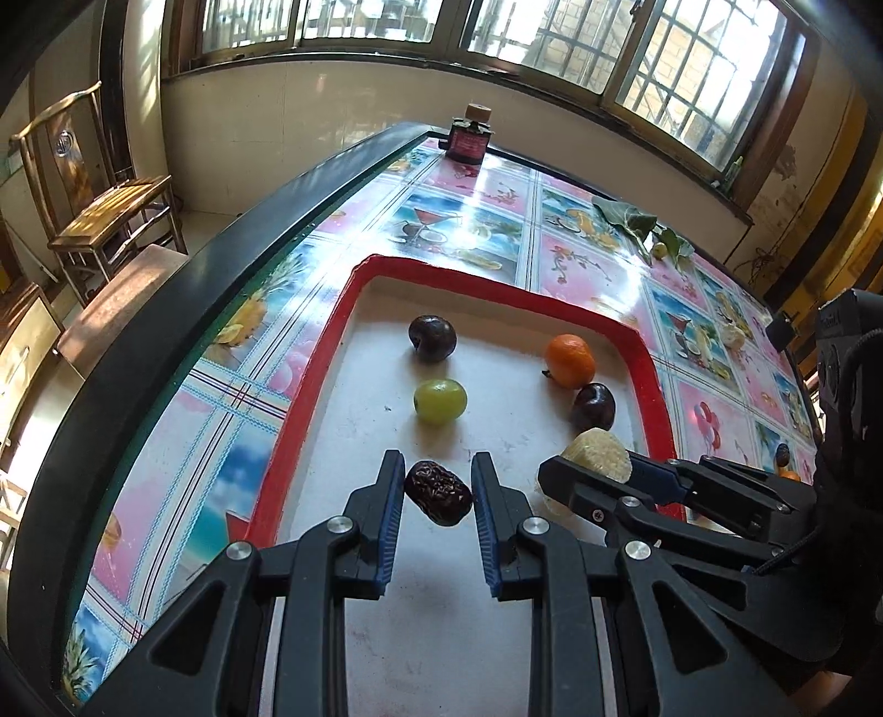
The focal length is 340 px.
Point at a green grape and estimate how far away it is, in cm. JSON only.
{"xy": [440, 399], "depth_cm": 15.9}
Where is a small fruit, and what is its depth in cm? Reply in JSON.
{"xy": [568, 357], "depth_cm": 18.4}
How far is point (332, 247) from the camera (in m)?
0.244
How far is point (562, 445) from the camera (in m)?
0.180
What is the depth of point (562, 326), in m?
0.223
